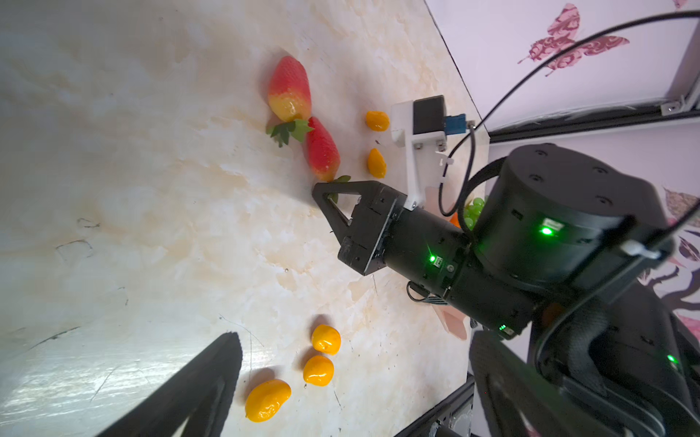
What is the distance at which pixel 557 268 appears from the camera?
12.6 centimetres

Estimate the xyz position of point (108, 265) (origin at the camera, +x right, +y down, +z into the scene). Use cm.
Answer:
(-14.7, 3.1, 14.7)

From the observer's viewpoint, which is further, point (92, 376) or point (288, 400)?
point (288, 400)

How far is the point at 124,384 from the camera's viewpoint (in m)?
0.15

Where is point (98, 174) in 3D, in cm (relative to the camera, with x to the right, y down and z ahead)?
(-14.9, -1.9, 14.3)

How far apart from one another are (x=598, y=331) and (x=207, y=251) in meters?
0.25

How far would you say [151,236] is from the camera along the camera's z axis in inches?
6.39

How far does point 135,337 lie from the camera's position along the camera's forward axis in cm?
15.8

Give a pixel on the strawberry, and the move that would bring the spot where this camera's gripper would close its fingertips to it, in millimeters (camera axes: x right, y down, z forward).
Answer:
(322, 150), offset (-29, -104, 142)

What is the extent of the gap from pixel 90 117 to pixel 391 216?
0.19 m

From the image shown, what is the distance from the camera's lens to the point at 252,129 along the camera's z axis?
21.1 cm

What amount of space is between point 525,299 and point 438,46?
0.50 metres

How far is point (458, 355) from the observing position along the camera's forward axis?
2.076 feet

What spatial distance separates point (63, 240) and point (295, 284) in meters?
0.16

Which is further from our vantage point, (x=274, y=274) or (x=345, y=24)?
(x=345, y=24)

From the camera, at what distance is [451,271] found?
6.94 inches

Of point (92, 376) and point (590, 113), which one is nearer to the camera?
point (92, 376)

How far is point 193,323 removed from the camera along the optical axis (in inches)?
7.17
